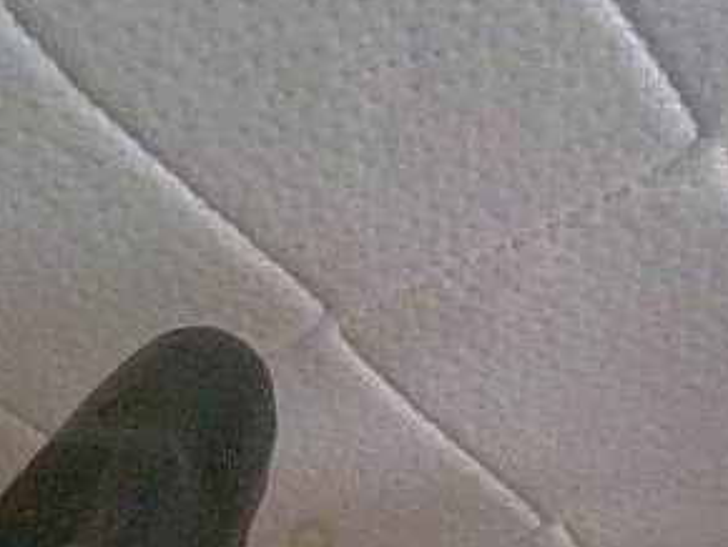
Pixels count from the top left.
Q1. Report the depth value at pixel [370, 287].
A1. 25.2 centimetres

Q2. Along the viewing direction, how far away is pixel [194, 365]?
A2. 9.4 centimetres

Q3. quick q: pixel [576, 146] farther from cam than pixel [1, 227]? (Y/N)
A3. N

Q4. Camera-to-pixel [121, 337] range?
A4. 27.3 centimetres

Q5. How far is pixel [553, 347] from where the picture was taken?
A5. 26.1 centimetres

